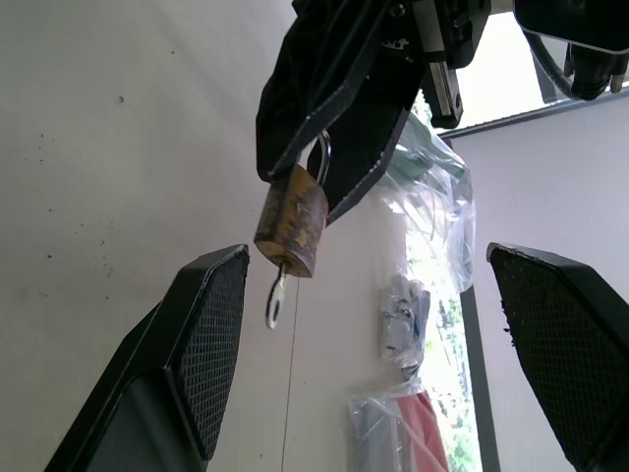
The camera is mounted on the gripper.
Query: Estimate the distance from the camera to point <216, 430>. Give it in cm. Just the number.
Result: 7.3
Query: Estimate the distance from the camera to point <510, 288>. Give it in cm. Just the number.
Result: 8.9
Query: Estimate the distance from the camera to point <217, 354>. Give it in cm. Just the number.
Result: 7.4
Query: Estimate the distance from the camera to point <578, 432>. Give it in cm. Just the number.
Result: 6.7
Query: Estimate the distance from the camera to point <281, 76>. Give it in cm. Just the number.
Result: 9.6
Query: Estimate the distance from the camera to point <376, 443>. Give it in cm. Just the number.
Result: 32.8
Query: What's the depth to point <301, 383>? Give it in cm. Just the number.
Result: 30.7
